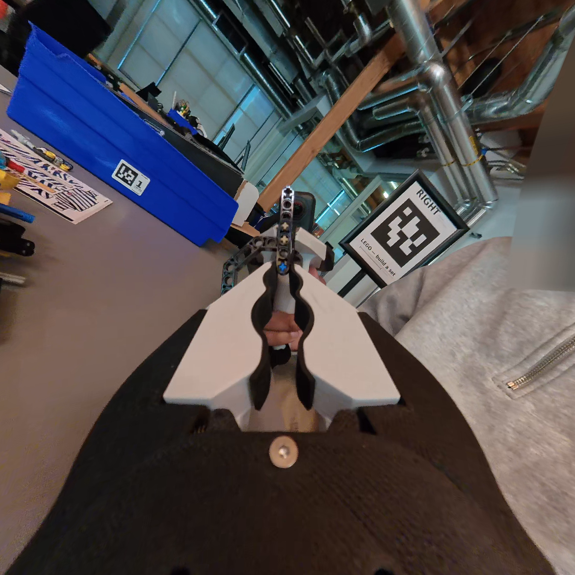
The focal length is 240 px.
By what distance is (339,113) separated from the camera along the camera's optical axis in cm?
253.9

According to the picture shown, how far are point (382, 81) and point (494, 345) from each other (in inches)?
139.60

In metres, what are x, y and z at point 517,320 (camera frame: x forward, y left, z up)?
(0.254, -0.242, -0.035)

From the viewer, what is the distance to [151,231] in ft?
1.084

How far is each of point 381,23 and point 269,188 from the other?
1.855m

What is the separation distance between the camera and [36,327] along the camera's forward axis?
0.132 meters

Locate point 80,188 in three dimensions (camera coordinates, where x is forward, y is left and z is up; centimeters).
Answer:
(27.8, 23.9, 11.4)

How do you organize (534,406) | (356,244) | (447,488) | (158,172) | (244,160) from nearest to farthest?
1. (447,488)
2. (534,406)
3. (158,172)
4. (356,244)
5. (244,160)

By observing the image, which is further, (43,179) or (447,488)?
(43,179)

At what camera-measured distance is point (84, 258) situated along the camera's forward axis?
19.8cm

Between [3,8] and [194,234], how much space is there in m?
4.450

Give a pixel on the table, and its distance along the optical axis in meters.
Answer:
(93, 295), 0.175 meters

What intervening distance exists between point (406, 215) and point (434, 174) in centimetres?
277.6

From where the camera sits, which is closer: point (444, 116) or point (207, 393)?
point (207, 393)

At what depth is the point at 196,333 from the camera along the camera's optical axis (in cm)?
8.4

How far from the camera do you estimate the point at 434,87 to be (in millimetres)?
1999

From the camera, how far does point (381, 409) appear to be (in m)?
0.062

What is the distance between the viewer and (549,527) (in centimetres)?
16.3
